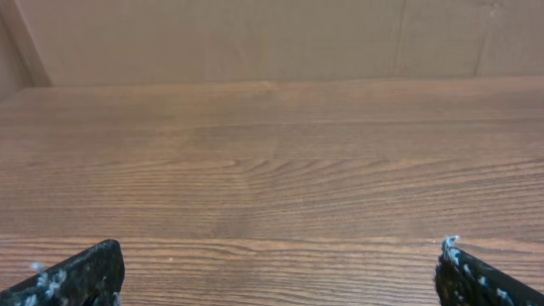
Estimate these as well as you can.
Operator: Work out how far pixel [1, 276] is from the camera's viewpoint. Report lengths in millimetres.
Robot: 288
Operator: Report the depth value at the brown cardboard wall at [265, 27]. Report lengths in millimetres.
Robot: 562
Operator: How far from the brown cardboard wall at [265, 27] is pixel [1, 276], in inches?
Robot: 19.0
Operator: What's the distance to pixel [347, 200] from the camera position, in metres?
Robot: 0.332
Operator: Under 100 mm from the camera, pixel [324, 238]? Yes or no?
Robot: No.
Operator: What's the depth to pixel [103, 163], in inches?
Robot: 16.6
